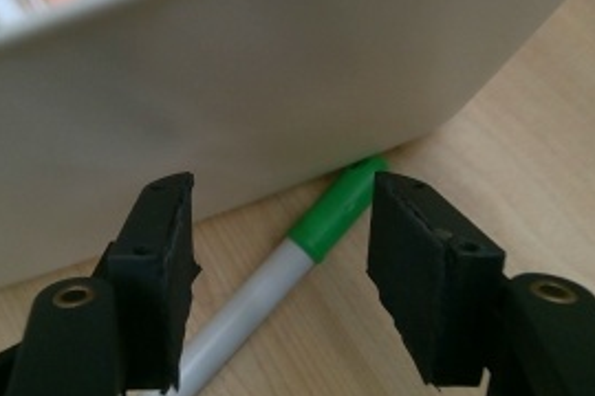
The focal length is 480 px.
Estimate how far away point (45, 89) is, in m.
0.066
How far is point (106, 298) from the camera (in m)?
0.066
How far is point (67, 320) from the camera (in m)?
0.062
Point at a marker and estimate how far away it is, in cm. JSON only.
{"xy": [272, 287], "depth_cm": 17.3}
